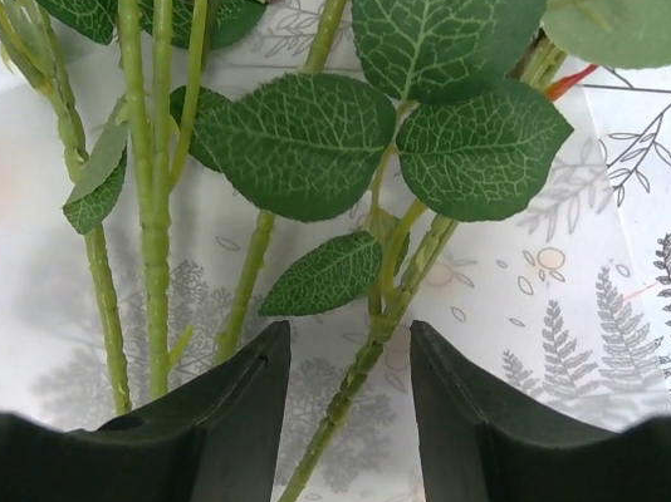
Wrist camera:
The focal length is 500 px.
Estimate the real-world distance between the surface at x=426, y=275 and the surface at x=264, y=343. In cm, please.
Around 5.5 cm, point to point.
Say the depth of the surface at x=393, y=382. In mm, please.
158 mm, roughly.
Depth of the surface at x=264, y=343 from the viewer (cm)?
12.1 cm or so.
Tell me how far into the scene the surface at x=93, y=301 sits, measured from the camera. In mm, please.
It's roughly 159 mm from the lens.
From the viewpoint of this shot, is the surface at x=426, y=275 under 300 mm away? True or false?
true
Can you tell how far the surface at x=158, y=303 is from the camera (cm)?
About 13.4 cm.
